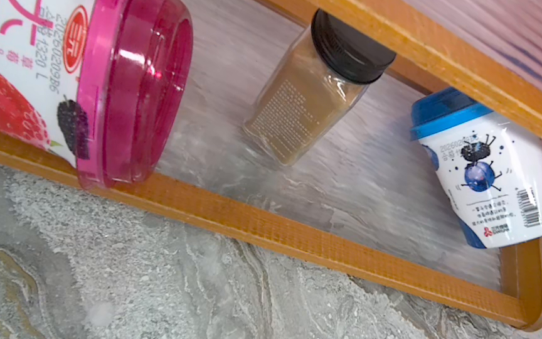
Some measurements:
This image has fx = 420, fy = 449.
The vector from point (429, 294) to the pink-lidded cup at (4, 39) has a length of 27 cm.
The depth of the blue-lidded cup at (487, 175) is 28 cm.
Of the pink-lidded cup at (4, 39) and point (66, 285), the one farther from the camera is point (66, 285).
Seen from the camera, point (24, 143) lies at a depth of 22 cm.
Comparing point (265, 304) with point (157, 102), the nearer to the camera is point (157, 102).
